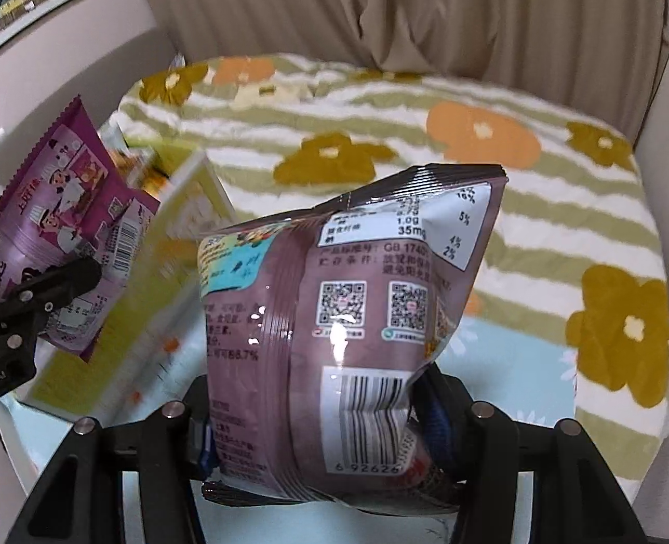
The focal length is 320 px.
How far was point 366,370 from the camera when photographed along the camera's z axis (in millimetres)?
66

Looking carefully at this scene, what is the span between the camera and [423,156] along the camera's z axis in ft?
2.20

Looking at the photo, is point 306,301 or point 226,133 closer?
point 306,301

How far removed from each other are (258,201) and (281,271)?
65.8 centimetres

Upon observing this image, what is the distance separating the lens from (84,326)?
0.14 meters

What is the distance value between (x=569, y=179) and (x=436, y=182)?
27.80 inches

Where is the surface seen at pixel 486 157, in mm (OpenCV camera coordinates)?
(347, -256, 632)

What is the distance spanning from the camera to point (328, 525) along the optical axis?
7.47 inches

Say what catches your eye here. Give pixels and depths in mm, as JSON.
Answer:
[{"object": "green-striped floral blanket", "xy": [376, 130], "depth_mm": 743}, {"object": "brown snack bag", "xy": [356, 322], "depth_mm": 69}, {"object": "box", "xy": [179, 244], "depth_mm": 283}]

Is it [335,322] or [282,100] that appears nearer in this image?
[335,322]

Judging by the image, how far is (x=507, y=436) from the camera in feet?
0.21

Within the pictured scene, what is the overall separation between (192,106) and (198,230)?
98.5cm

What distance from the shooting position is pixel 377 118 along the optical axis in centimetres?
76.3

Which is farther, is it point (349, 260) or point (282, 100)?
point (282, 100)

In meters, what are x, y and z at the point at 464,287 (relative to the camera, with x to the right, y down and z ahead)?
(0.038, 0.005, 0.088)

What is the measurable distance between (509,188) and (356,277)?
654 mm

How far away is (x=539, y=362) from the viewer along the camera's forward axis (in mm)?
236

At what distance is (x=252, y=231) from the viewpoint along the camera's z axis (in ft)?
0.30
